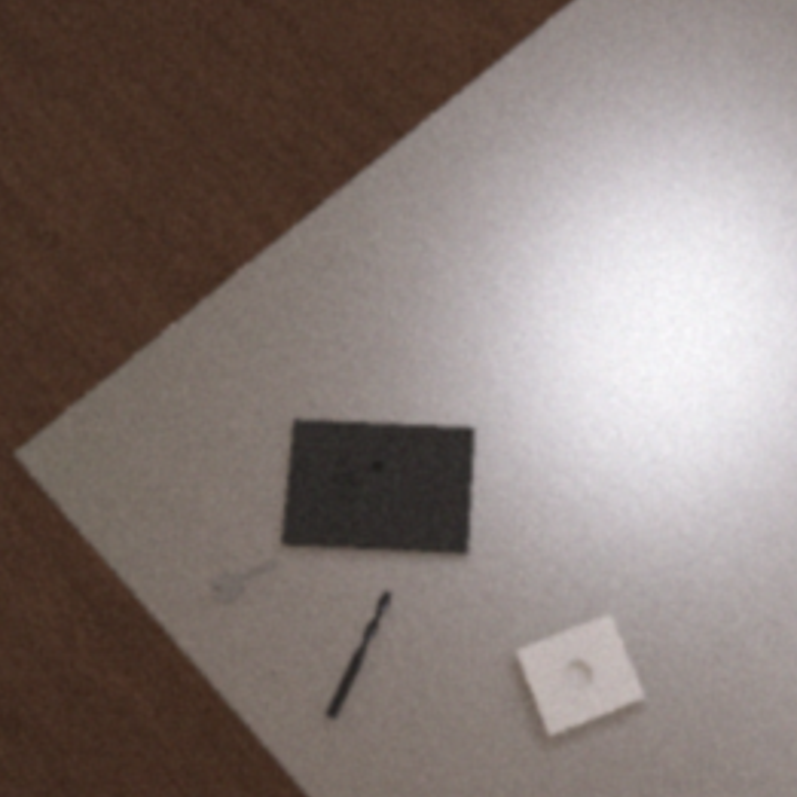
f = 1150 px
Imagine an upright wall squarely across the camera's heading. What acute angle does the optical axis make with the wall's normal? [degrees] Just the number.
69
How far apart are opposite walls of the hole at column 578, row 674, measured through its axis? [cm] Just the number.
2.0
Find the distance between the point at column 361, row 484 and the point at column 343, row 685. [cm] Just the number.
14.5
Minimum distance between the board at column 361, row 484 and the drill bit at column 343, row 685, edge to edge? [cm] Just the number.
3.0
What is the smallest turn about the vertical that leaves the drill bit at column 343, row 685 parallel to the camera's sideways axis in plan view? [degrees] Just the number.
65
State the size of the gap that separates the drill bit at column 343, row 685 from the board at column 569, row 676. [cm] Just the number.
9.5
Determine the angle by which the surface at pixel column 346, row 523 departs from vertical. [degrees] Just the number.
90
